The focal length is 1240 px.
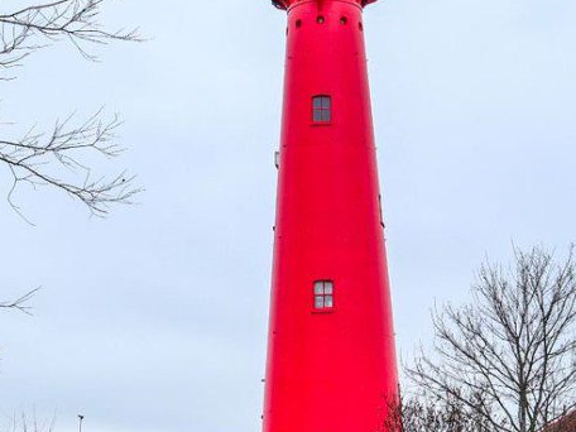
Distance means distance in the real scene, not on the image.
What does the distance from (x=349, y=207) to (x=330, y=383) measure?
213 inches

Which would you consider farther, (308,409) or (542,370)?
(308,409)

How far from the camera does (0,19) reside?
911 centimetres

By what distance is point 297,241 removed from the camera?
38024 millimetres

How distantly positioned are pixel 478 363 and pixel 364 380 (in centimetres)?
614

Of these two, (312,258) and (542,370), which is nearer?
(542,370)

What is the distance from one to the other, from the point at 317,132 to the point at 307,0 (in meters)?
4.52

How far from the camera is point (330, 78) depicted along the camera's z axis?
128 feet

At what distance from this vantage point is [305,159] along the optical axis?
3838cm

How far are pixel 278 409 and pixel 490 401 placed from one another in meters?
8.26

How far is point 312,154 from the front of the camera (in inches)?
1509

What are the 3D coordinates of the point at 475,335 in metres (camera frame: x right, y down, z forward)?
(4.89, 3.11, 32.00)

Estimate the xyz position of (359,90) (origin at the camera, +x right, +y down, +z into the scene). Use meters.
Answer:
(2.26, -3.95, 39.17)

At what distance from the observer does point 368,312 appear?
124 ft

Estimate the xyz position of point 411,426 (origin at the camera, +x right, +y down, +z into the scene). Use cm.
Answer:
(323, 551, 3217)

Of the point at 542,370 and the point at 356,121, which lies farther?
the point at 356,121

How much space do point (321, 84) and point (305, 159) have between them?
2487mm

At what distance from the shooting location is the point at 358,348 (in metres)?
37.3

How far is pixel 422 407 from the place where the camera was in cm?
3271

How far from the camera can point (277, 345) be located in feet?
125

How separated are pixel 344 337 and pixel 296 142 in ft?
20.6
